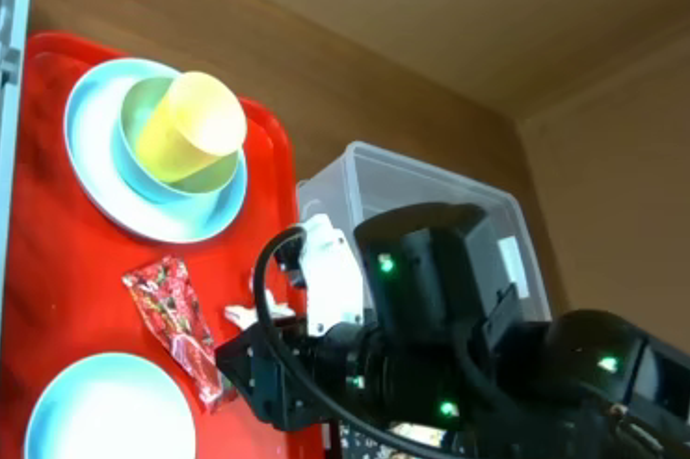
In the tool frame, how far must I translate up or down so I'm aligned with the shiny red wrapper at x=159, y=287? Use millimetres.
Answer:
Down 202 mm.
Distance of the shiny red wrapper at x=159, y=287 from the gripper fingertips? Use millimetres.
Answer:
422 mm.
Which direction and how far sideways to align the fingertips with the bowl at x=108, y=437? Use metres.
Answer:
Left 0.124 m.
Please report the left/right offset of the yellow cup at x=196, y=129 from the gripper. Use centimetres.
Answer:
Left 6.9 cm.
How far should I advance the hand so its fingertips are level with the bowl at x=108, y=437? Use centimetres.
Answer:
24.6 cm.
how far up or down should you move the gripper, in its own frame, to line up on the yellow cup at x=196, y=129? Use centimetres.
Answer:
Down 7.8 cm.
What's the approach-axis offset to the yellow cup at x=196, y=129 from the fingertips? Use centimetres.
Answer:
39.5 cm.
